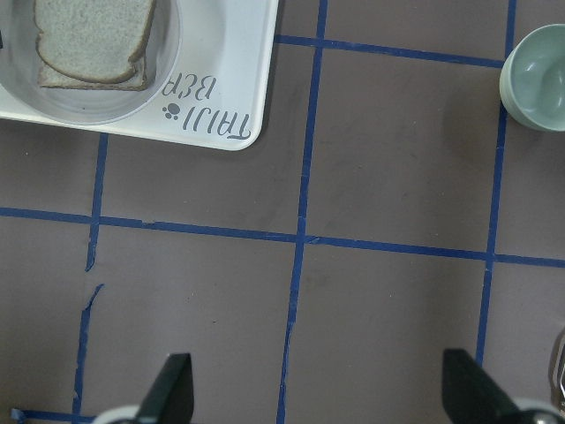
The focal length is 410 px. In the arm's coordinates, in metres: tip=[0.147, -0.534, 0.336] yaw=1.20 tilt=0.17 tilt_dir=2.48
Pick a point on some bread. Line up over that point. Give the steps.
Bread: at (91, 40)
Going straight down, the gripper lands at: (282, 275)
Offset right in the picture ≈ -0.193 m
Offset up in the picture ≈ 0.250 m
Picture right, in the arm's axes = (cos(yaw), sin(yaw)) = (cos(1.20), sin(1.20)) = (0.362, 0.932)
Picture up, in the arm's axes = (-sin(yaw), cos(yaw)) = (-0.932, 0.362)
Move = offset right · picture right + offset up · picture up = -0.193 · (0.362, 0.932) + 0.250 · (-0.932, 0.362) = (-0.303, -0.089) m
Goal = tip + move = (0.147, -0.534) + (-0.303, -0.089) = (-0.156, -0.623) m
Distance to move = √((-0.303)² + (-0.089)²) = 0.316 m
Lined up to begin with (within 0.02 m)? 0.316 ≥ 0.02, so no
